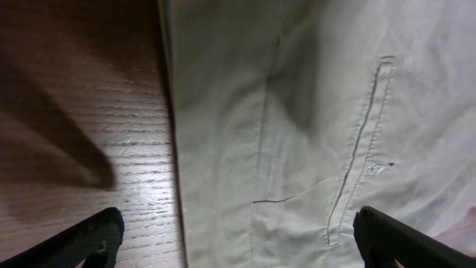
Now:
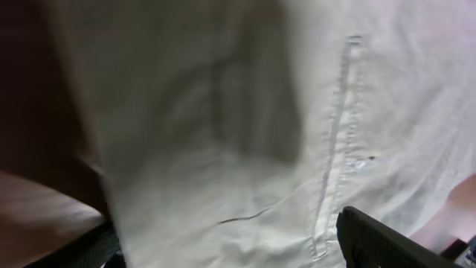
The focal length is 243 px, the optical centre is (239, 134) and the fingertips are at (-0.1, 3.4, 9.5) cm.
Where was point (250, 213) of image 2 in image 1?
[278, 198]
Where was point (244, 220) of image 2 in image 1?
[272, 203]
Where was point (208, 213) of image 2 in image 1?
[246, 193]
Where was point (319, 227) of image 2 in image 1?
[334, 220]
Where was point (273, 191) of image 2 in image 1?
[299, 182]
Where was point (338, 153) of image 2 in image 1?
[359, 157]
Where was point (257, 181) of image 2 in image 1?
[288, 172]
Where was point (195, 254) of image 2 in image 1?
[231, 225]
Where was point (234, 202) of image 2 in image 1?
[267, 187]
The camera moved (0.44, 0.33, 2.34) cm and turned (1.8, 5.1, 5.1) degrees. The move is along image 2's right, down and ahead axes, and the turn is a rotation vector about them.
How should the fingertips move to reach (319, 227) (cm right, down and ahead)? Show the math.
Match in image 1: (334, 220)
Lens distortion: small
Corrected for the turn = (334, 220) rotated by (-1.8, -5.1, -5.1) degrees = (318, 218)
Shift in y = 218 - 227 = -9 px, too small to triangulate
Estimated depth ≈ 16.1 cm
Right of the camera = (x - centre x) * depth / focal length = (319 - 239) * 16.1 / 243 = 5.3 cm
Down from the camera = (y - centre y) * depth / focal length = (227 - 134) * 16.1 / 243 = 6.2 cm
Offset = (right, down, depth) - fingertips = (5.3, 6.2, 16.1) - (-0.1, 3.4, 9.5) = (5.4, 2.8, 6.6) cm
Would the fingertips close on that exact spot? no
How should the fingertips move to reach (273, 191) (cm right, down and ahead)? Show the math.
Match in image 1: (299, 182)
Lens distortion: small
Corrected for the turn = (299, 182) rotated by (-1.8, -5.1, -5.1) degrees = (281, 184)
Shift in x = 281 - 273 = 8 px, too small to triangulate
Estimated depth ≈ 12.1 cm
Right of the camera = (x - centre x) * depth / focal length = (273 - 239) * 12.1 / 243 = 1.7 cm
Down from the camera = (y - centre y) * depth / focal length = (191 - 134) * 12.1 / 243 = 2.8 cm
Offset = (right, down, depth) - fingertips = (1.7, 2.8, 12.1) - (-0.1, 3.4, 9.5) = (1.8, -0.6, 2.6) cm
Would the fingertips close on that exact spot? no
